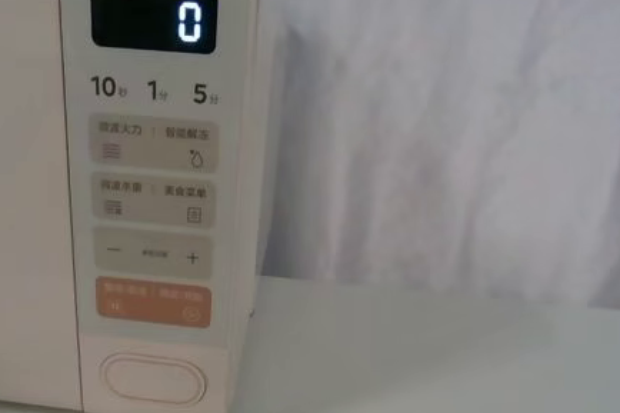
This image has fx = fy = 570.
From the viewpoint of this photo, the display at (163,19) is 228 mm away.
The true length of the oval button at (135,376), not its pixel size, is 56 mm.
